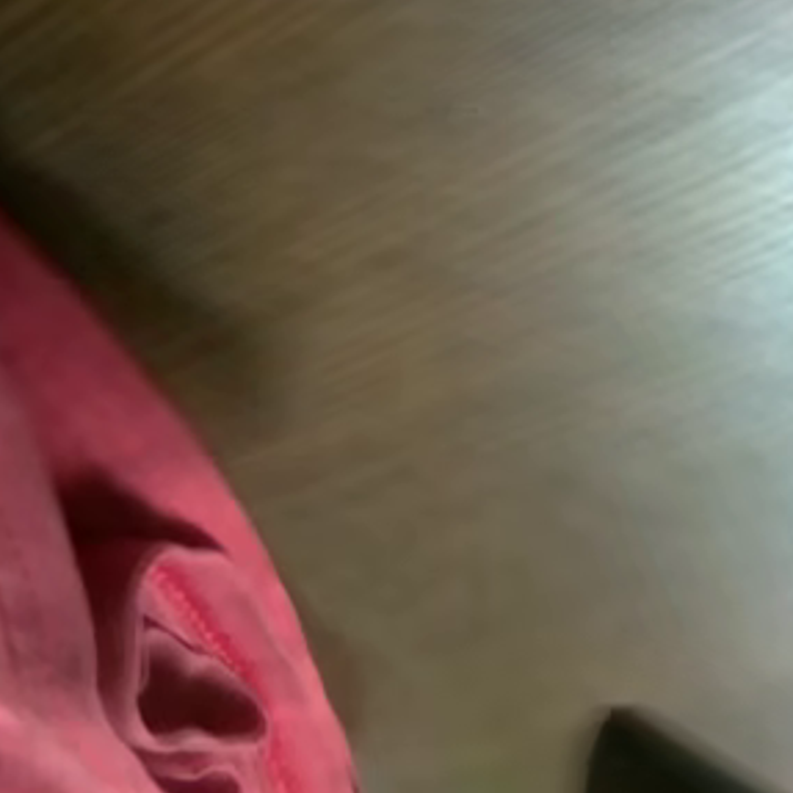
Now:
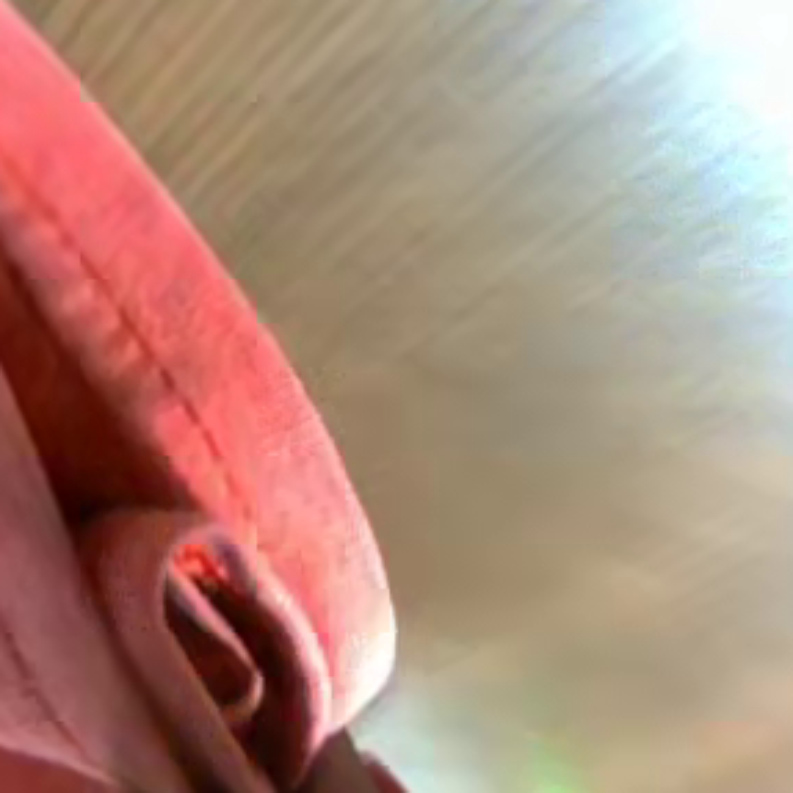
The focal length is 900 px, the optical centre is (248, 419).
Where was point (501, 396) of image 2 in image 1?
[770, 487]
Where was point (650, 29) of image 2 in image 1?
out of view
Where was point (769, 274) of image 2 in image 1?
out of view
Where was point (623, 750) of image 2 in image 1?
out of view
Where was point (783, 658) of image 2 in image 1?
out of view
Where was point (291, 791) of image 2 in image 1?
on the gripper
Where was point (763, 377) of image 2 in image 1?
out of view
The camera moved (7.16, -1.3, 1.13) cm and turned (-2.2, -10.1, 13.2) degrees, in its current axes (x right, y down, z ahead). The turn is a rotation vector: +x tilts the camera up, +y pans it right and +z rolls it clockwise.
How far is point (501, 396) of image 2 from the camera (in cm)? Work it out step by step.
In image 1: (770, 487)
Lens distortion: small
Without the rotation = (770, 487) rotated by (2.2, 10.1, -13.2) degrees = (1006, 302)
Disparity in x = 1006 - 501 = 505 px
Pixels from centre = 1006 - 248 = 758 px
Depth = (focal length * move right - pixels from centre * move ahead) / disparity = (900 * 7.16 - 758 * 1.13) / 505 = (6444 - 856.54) / 505 = 5587.46 / 505 = 11.1 cm
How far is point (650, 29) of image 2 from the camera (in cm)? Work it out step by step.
In image 1: out of view, so can't triangulate
Estimated depth ≈ 8.2 cm
